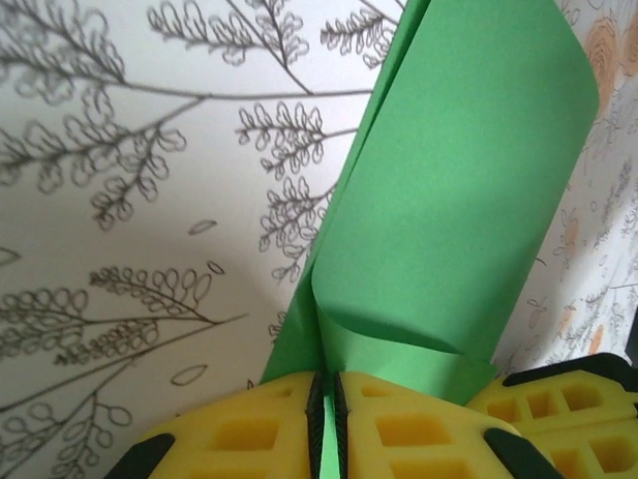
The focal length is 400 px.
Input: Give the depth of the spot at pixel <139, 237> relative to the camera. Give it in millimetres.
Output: 63 mm
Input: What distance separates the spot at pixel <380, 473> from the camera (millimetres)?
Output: 53 mm
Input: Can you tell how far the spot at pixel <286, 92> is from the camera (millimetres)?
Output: 74 mm
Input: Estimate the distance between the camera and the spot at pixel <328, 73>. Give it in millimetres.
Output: 78 mm
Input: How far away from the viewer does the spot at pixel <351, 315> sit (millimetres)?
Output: 97 mm
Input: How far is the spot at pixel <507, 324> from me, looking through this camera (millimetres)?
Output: 155 mm
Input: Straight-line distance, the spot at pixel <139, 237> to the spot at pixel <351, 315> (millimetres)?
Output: 53 mm
